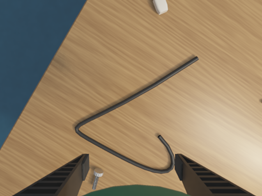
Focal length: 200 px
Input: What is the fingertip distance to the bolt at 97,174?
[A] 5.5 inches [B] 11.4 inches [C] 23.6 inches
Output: A
